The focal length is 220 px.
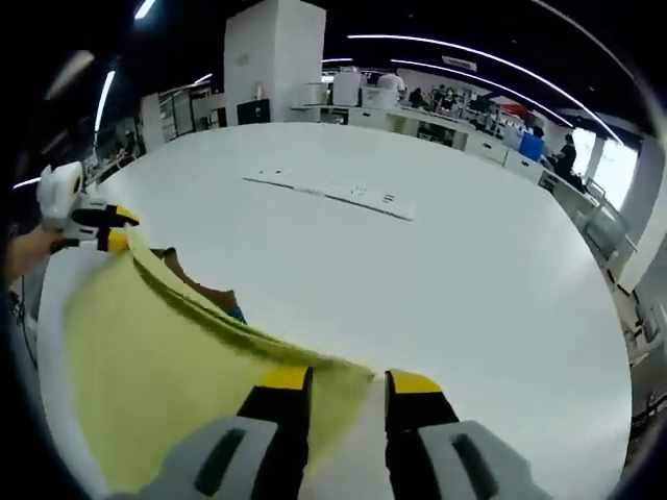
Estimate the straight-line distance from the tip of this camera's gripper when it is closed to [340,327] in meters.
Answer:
0.030

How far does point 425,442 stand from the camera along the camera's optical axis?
1.90 inches

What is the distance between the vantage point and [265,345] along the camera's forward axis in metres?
0.124

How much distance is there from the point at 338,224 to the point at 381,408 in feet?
0.609

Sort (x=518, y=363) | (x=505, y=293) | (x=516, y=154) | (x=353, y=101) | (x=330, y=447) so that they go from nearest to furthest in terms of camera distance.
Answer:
(x=330, y=447) < (x=518, y=363) < (x=505, y=293) < (x=516, y=154) < (x=353, y=101)

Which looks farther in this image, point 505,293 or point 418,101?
point 418,101

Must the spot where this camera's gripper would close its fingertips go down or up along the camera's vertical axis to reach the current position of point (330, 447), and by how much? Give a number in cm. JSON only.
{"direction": "down", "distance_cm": 4.6}

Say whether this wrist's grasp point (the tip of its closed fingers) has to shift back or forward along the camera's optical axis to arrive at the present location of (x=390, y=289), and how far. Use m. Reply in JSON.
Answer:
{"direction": "forward", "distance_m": 0.050}

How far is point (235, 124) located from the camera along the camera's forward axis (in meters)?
2.196

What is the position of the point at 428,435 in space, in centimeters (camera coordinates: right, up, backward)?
(2.7, -5.4, -5.1)

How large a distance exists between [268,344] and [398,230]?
0.580 ft

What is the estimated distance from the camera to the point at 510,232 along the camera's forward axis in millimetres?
253

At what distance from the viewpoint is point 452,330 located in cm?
14.9

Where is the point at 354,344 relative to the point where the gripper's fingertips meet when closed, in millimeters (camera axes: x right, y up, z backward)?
(-4, 3, -15)

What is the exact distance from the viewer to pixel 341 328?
15.1 cm

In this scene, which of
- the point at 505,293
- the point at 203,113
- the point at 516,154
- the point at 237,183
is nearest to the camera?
the point at 505,293

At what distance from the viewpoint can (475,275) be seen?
0.627 ft

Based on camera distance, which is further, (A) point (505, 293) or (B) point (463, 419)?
(A) point (505, 293)

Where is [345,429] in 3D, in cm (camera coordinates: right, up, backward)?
(0.1, -9.3, -10.1)

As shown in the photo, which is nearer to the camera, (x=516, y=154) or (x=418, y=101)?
(x=516, y=154)

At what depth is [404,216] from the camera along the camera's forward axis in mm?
256

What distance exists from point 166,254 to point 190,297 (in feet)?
0.346

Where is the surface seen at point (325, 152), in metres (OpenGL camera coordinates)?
(-0.041, 0.249, -0.433)

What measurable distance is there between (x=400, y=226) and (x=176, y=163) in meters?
0.702

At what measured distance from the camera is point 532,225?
0.278 meters

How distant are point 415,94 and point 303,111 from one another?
10.963 ft

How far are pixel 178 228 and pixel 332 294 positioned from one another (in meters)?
0.235
